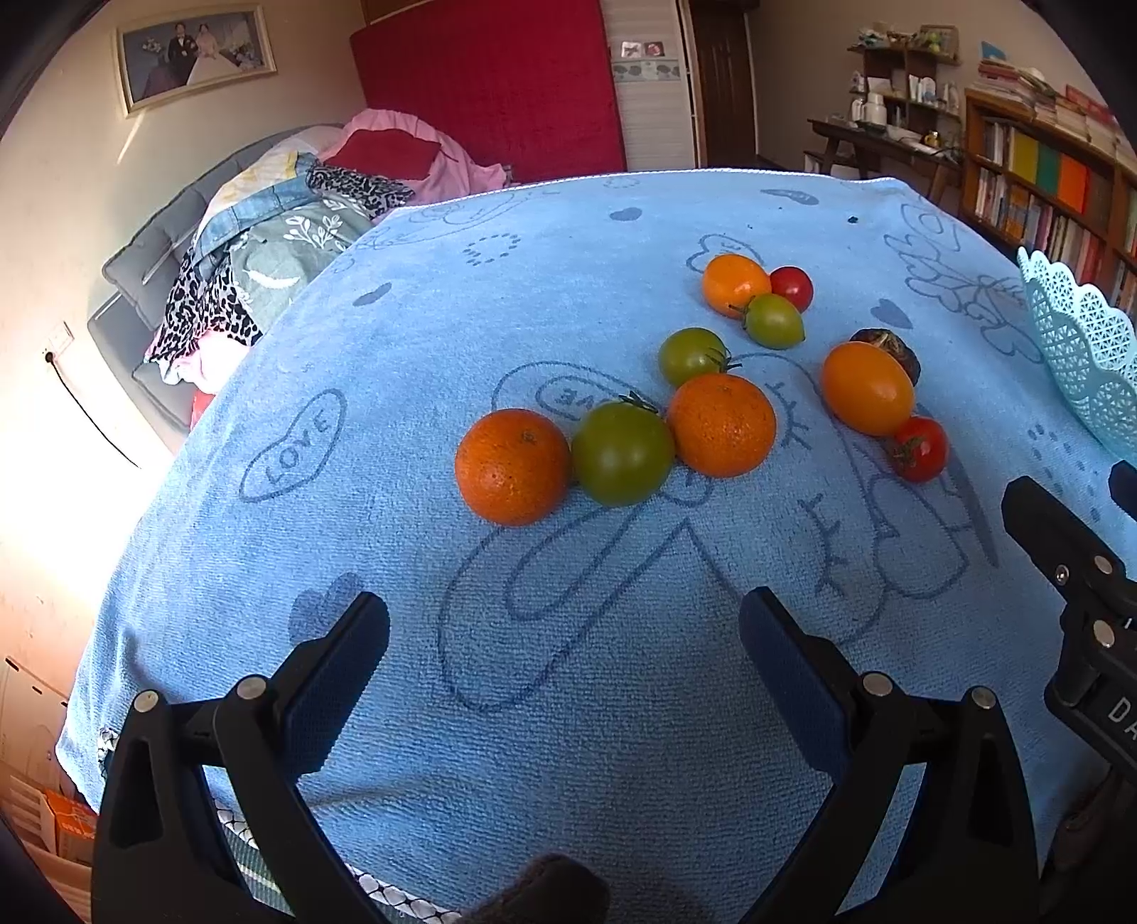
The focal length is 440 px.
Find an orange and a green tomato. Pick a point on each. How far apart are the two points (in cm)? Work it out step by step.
Orange: pixel (511, 463), depth: about 13.1 cm
Green tomato: pixel (622, 447), depth: about 13.6 cm
Difference across the image: about 3.4 cm
Depth difference = 13.6 - 13.1 = 0.5 cm
Distance = sqrt(difference across the image^2 + depth difference^2) = sqrt(3.4^2 + 0.5^2) = 3.4 cm
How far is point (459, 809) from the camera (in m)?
0.09
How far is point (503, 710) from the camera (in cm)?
10.9
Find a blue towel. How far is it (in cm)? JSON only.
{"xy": [566, 691], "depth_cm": 11.1}
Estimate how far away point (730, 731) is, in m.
0.10
